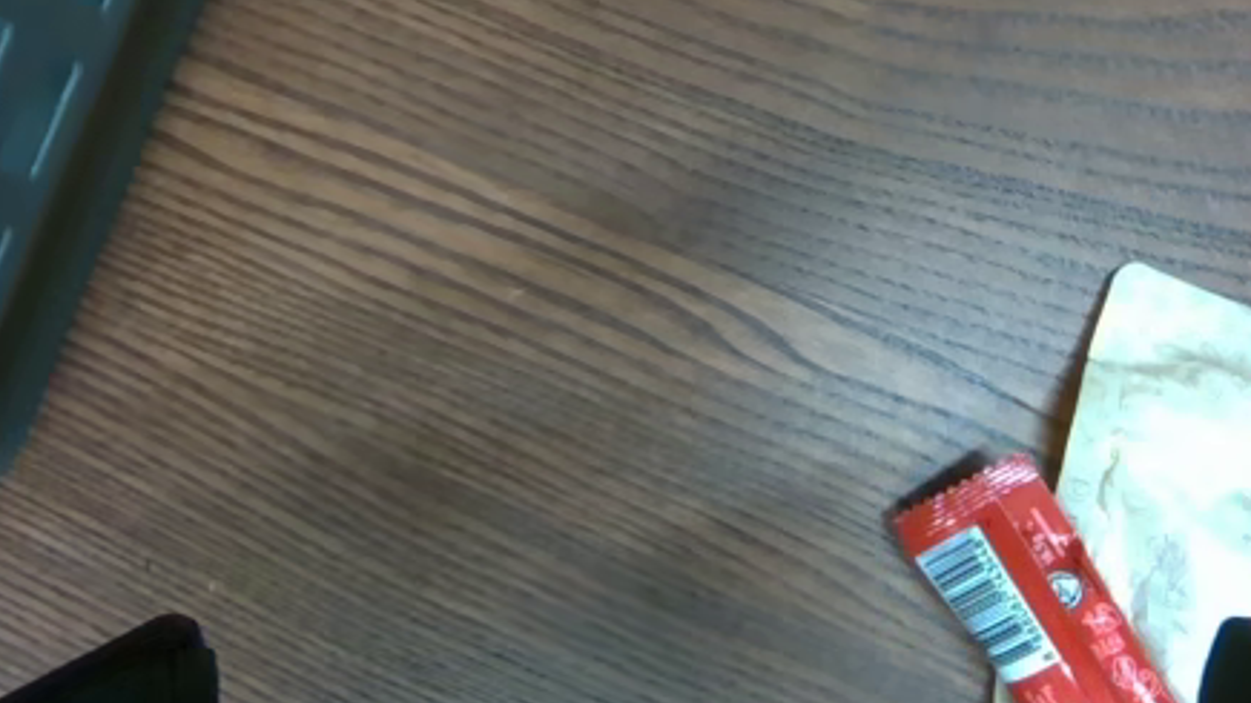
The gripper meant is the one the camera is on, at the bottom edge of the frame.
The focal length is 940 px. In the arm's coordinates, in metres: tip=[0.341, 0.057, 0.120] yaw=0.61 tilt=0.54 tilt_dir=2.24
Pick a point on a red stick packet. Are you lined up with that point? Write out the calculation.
Red stick packet: at (994, 549)
Spot straight below the gripper: (706, 527)
Gap right in the image ≈ 0.064 m
Gap up in the image ≈ -0.002 m
Image right, in the arm's axes = (cos(yaw), sin(yaw)) = (cos(0.61), sin(0.61)) = (0.820, 0.573)
Image up, in the arm's axes = (-sin(yaw), cos(yaw)) = (-0.573, 0.820)
Move = gap right × image right + gap up × image up = 0.064 × (0.820, 0.573) + (-0.002) × (-0.573, 0.820) = (0.054, 0.035) m
New position = tip + move = (0.341, 0.057) + (0.054, 0.035) = (0.395, 0.092) m
Distance to move = √(0.054² + 0.035²) = 0.064 m
Lined up (within 0.02 m)? 0.064 ≥ 0.02, so no
